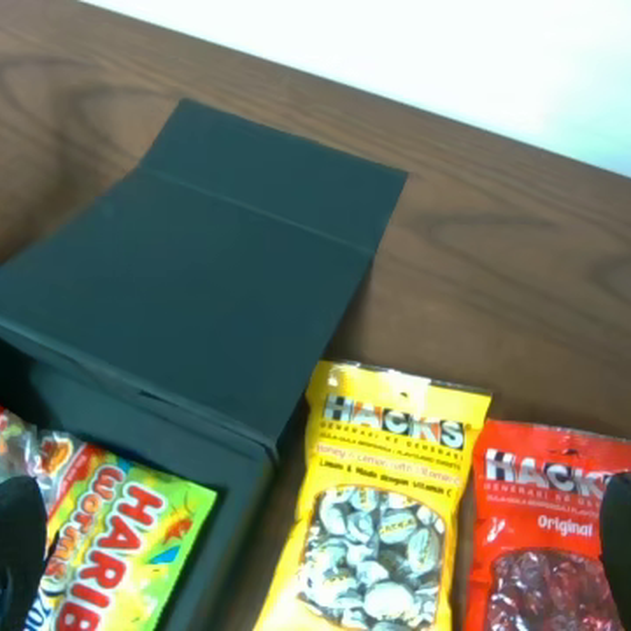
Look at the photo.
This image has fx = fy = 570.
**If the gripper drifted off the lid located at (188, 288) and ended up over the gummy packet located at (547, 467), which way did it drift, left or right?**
Right

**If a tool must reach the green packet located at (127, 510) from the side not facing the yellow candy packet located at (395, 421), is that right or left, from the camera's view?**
Left

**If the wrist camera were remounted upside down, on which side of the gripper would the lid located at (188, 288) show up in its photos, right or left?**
Right

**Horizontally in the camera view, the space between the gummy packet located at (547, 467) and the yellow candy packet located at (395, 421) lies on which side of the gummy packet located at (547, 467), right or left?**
Left

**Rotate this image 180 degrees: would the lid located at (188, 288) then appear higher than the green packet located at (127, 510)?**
No

